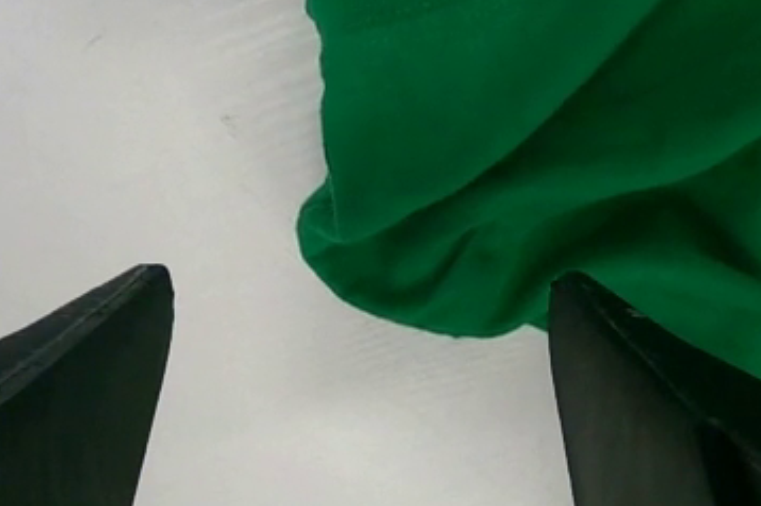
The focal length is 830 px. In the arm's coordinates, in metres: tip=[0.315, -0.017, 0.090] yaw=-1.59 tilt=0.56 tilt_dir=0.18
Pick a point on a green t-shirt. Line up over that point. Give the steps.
Green t-shirt: at (694, 7)
Spot straight below the gripper: (394, 174)
Offset right in the image ~ 0.070 m
Offset up in the image ~ 0.042 m
Image right, in the arm's axes = (cos(yaw), sin(yaw)) = (cos(-1.59), sin(-1.59)) = (-0.019, -1.000)
Image up, in the arm's axes = (-sin(yaw), cos(yaw)) = (1.000, -0.019)
Move = offset right * image right + offset up * image up = 0.070 * (-0.019, -1.000) + 0.042 * (1.000, -0.019) = (0.041, -0.071) m
Target = tip + move = (0.315, -0.017) + (0.041, -0.071) = (0.356, -0.088) m
Distance to move = sqrt(0.041**2 + (-0.071)**2) = 0.082 m
Lined up to begin with (within 0.02 m)? 0.082 >= 0.02, so no
